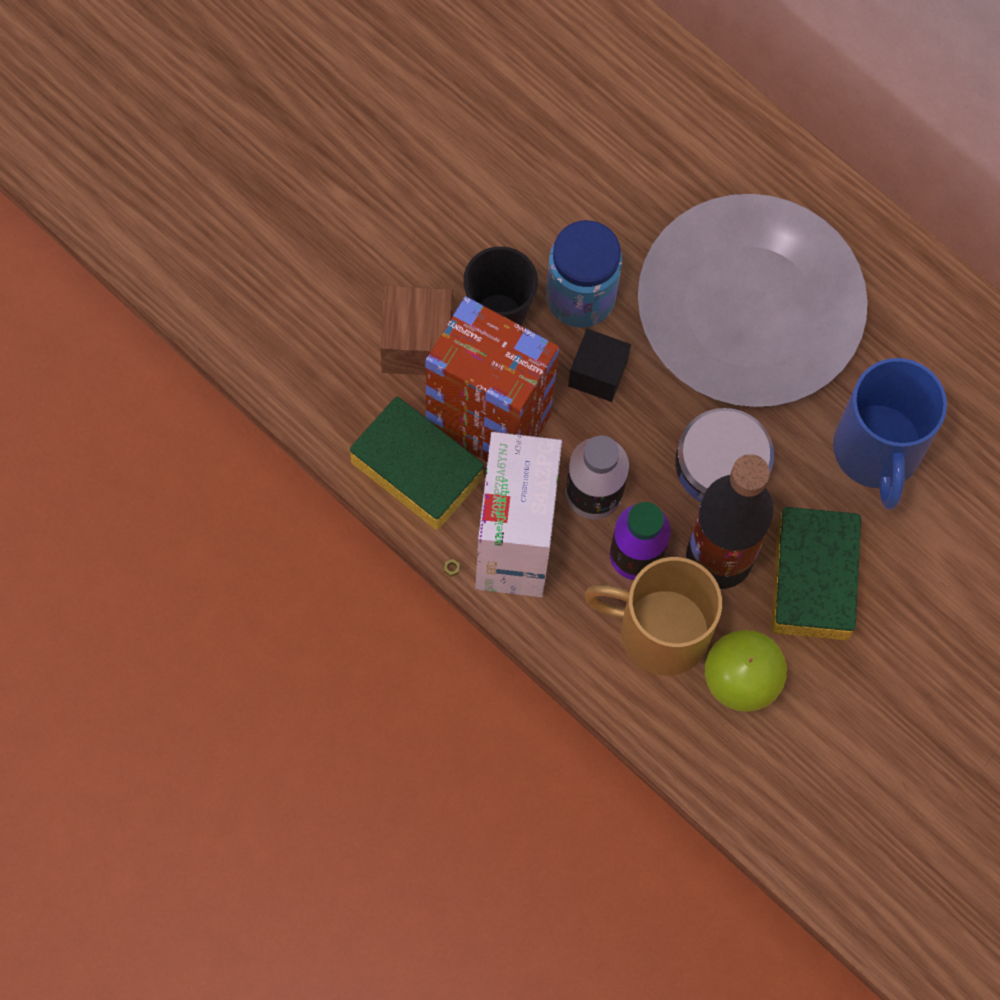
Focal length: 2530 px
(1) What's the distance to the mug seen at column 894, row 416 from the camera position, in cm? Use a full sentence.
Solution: Measured from the camera, the mug seen at column 894, row 416 is 228 cm away.
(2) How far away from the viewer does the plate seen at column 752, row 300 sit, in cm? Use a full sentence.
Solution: In camera coordinates, the plate seen at column 752, row 300 has a depth of 231 cm.
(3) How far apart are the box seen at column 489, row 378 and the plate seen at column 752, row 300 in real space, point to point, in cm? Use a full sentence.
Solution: distance from the box seen at column 489, row 378 to the plate seen at column 752, row 300 is roughly 33 cm
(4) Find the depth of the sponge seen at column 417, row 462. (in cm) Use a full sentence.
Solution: Relative to the camera, the sponge seen at column 417, row 462 sits at a depth of 222 cm.
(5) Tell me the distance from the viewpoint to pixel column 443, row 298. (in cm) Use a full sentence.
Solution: Looking through the camera, pixel column 443, row 298 is about 224 cm away.
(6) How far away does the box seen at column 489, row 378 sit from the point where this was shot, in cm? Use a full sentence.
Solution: Looking through the camera, the box seen at column 489, row 378 is about 210 cm away.
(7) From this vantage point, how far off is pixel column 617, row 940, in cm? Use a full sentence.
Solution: The photo places pixel column 617, row 940 at a depth of 300 cm.
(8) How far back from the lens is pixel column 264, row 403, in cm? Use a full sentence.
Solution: In this image, the depth of pixel column 264, row 403 is roughly 227 cm.
